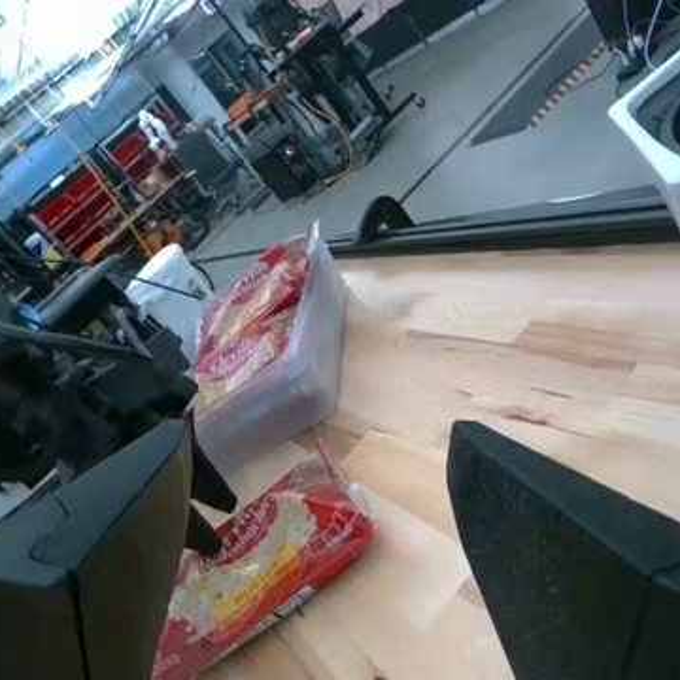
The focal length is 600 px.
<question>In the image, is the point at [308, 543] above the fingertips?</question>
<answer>no</answer>
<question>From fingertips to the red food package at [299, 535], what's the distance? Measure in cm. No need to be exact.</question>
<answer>25</answer>
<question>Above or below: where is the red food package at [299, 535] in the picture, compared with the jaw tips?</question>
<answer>below</answer>
